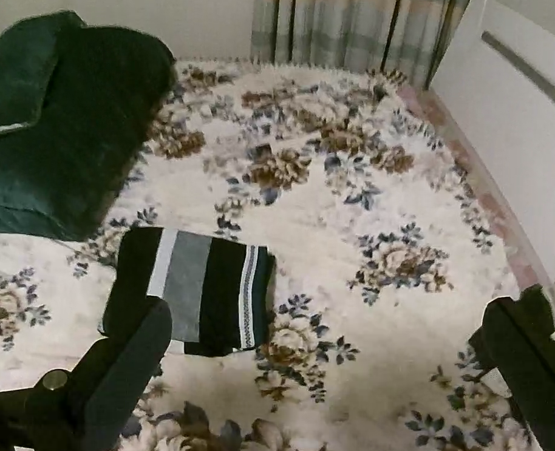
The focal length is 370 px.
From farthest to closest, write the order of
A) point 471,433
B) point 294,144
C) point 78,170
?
1. point 294,144
2. point 78,170
3. point 471,433

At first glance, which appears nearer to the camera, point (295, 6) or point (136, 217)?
point (136, 217)

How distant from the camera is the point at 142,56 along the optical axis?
3.111ft

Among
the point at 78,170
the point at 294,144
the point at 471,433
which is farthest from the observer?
the point at 294,144

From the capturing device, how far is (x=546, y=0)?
0.705 meters

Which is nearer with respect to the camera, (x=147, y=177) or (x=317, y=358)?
(x=317, y=358)

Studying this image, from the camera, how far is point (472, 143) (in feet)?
3.509

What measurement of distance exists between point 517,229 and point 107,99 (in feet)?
3.543

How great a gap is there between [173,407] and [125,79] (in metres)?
0.787

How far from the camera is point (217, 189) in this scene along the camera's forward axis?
0.826 metres

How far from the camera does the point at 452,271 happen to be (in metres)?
0.690

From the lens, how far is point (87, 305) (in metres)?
0.616

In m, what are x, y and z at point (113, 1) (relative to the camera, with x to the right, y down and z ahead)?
(-0.736, -0.924, 1.279)

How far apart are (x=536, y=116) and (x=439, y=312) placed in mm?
608

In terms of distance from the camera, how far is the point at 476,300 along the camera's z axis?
0.646 meters

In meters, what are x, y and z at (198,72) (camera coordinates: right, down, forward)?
(-0.276, -0.507, 1.167)

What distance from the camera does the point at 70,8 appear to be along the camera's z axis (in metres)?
1.283

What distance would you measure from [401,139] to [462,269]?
17.76 inches

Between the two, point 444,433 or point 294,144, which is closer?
point 444,433

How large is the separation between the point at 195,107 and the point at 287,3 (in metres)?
0.587

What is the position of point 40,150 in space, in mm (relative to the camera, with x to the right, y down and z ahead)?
(-521, -148, 682)

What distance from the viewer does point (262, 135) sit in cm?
95.8

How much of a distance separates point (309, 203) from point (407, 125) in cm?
46.3
